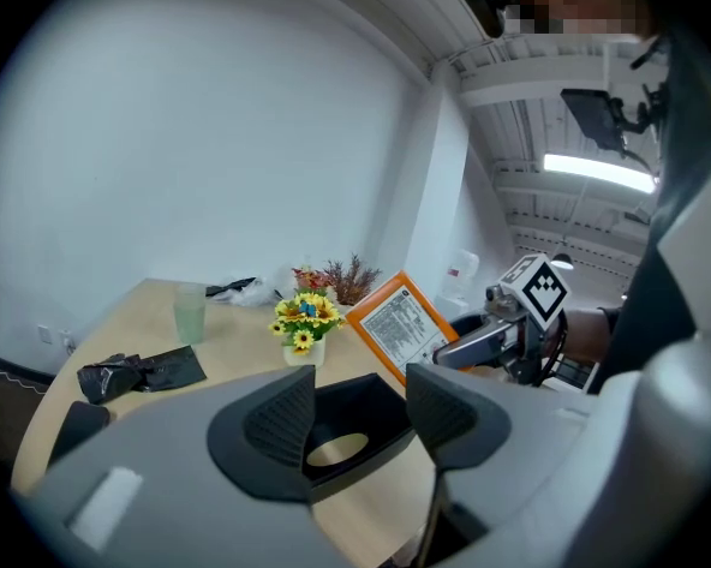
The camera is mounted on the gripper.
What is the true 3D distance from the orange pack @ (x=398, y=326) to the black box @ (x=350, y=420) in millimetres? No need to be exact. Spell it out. two hundred forty-nine millimetres
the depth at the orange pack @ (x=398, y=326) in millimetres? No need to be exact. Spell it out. one hundred ninety-eight millimetres
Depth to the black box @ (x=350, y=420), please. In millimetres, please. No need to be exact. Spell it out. three hundred three millimetres
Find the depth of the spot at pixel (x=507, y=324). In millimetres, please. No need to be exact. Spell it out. one hundred sixty-six millimetres
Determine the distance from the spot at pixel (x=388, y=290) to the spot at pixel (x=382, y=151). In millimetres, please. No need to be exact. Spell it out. one thousand three hundred seven millimetres
